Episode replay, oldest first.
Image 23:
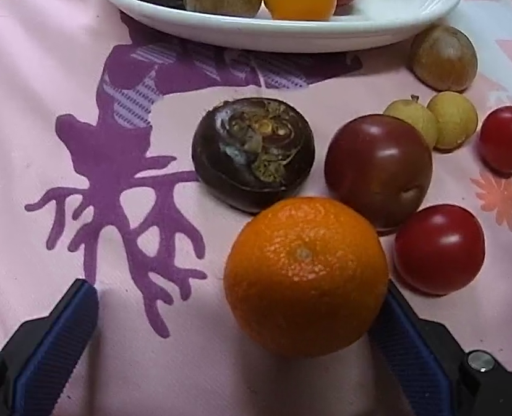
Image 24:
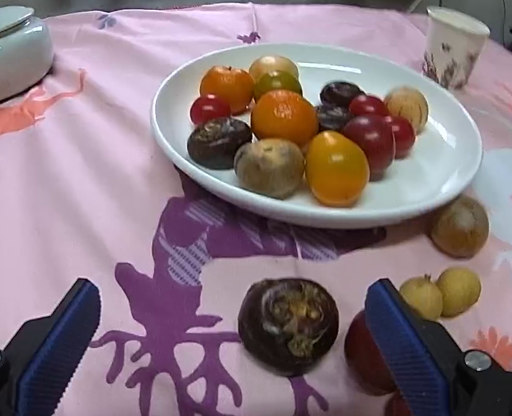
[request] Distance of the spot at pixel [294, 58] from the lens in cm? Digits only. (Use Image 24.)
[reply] 36
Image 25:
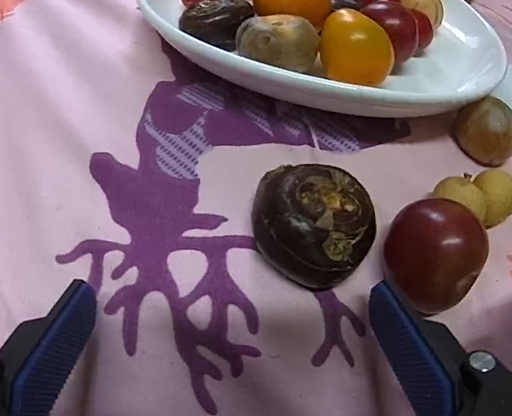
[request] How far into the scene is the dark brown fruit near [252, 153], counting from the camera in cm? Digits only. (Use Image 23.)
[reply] 12
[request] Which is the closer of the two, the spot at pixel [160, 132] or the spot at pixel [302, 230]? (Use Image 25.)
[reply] spot at pixel [302, 230]
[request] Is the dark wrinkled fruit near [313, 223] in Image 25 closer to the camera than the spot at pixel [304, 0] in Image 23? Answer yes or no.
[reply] Yes
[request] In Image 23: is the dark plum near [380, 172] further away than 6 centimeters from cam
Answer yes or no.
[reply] Yes
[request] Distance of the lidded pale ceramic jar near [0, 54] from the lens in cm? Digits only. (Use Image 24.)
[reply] 30
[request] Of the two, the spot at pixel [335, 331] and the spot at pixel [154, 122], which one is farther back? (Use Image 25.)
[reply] spot at pixel [154, 122]
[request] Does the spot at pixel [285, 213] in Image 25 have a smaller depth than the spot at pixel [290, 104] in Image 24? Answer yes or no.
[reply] Yes
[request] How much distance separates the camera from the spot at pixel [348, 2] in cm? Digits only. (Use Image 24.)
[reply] 97
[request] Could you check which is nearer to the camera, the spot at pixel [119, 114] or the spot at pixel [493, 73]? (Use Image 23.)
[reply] spot at pixel [119, 114]
